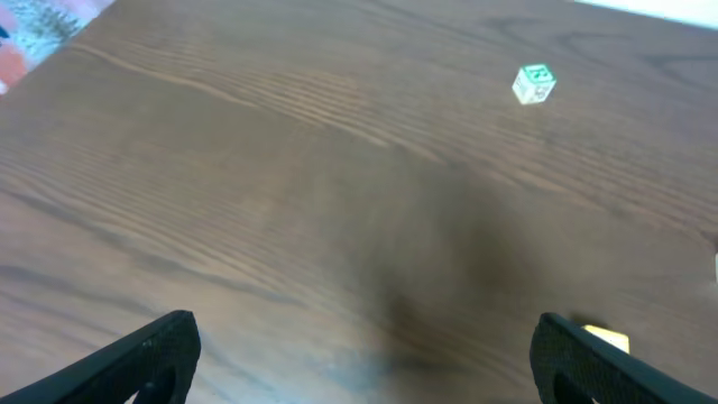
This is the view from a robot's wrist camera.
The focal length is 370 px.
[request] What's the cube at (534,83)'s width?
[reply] ~4.2 centimetres
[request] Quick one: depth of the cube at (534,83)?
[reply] ~39.5 centimetres
